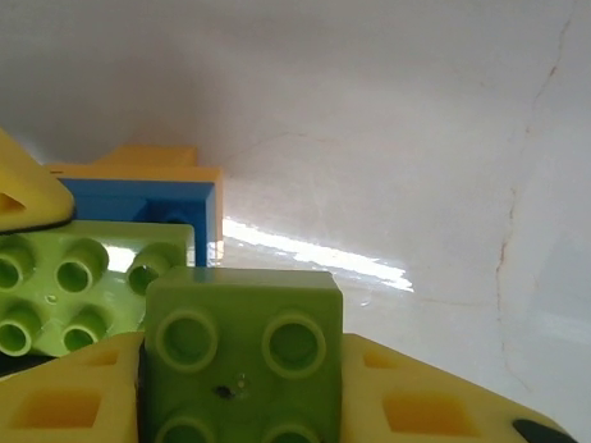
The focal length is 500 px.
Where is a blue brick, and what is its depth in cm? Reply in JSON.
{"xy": [146, 200], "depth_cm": 12.6}
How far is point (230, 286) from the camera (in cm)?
7.9
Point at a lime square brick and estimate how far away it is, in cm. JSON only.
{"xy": [242, 373], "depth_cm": 7.7}
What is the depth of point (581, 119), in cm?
19.2
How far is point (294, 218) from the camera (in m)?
0.214
